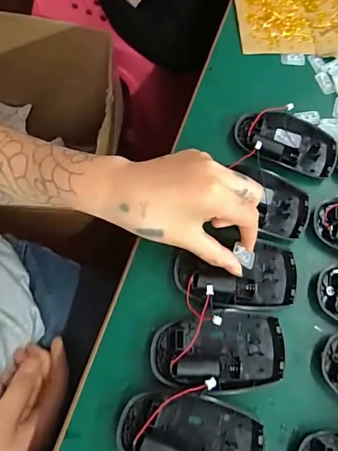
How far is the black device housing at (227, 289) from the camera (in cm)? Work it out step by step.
Edge pixels: (173, 274), (296, 274)
Physical size ≈ 10.6 cm
Apparent size = 296 - 173 = 123 px
Focal length ≈ 400 px
Distance from the camera = focal length × physical size / apparent size = 400 × 10.6 / 123 = 34.5 cm
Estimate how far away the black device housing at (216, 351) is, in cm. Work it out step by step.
Edge pixels: (149, 351), (284, 351)
Physical size ≈ 10.7 cm
Apparent size = 284 - 149 = 135 px
Distance from the camera = focal length × physical size / apparent size = 400 × 10.7 / 135 = 31.7 cm
